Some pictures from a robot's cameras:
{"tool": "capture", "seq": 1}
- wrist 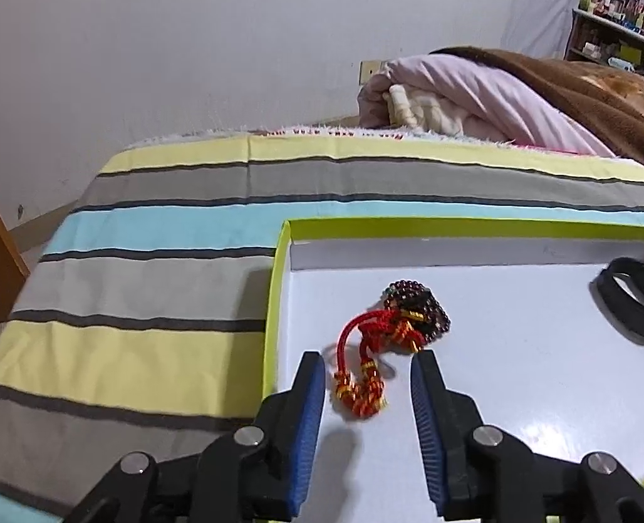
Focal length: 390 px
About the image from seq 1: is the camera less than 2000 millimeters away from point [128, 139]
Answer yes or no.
Yes
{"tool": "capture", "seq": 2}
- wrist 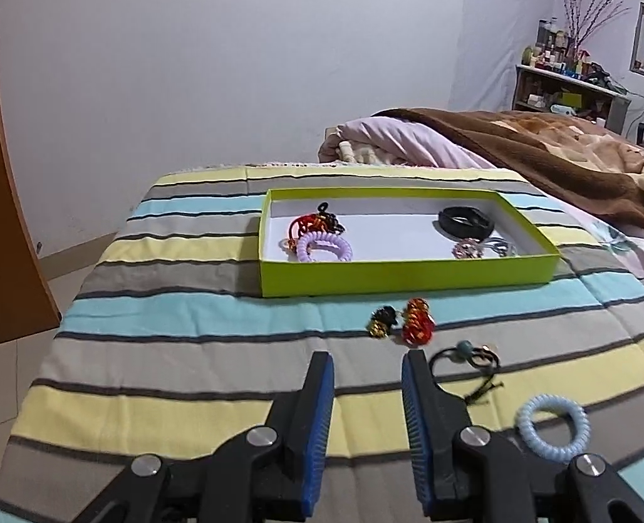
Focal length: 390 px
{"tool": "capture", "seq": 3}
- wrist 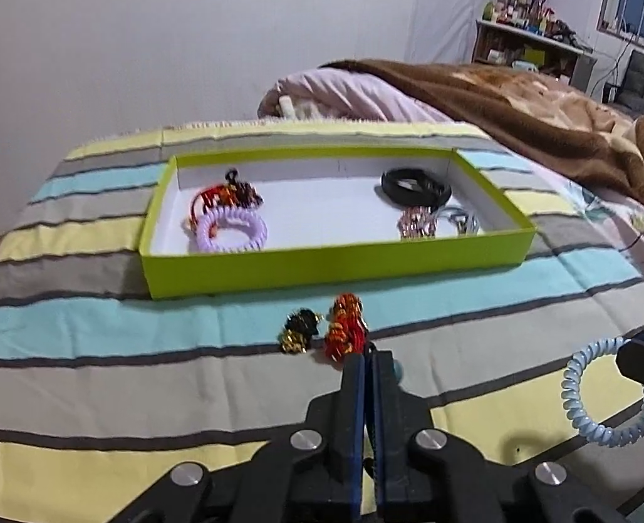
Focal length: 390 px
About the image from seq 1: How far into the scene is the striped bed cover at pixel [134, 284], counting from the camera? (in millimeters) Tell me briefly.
Somewhere near 202 millimeters.
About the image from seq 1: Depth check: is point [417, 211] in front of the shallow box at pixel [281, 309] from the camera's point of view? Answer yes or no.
No
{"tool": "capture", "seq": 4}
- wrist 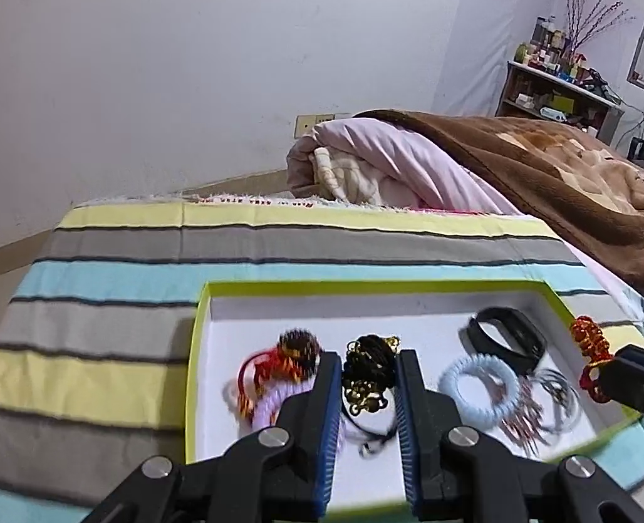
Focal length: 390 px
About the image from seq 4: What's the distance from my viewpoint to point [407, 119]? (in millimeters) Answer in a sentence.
Point [407, 119] sits about 685 millimeters away.
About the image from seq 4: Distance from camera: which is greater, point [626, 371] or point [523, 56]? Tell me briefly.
Probably point [523, 56].
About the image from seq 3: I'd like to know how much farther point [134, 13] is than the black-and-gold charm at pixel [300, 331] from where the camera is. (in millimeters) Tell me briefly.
Just about 717 millimeters.
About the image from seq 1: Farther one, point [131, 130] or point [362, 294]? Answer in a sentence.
That would be point [131, 130].
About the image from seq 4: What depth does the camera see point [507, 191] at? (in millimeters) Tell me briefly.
Roughly 608 millimeters.
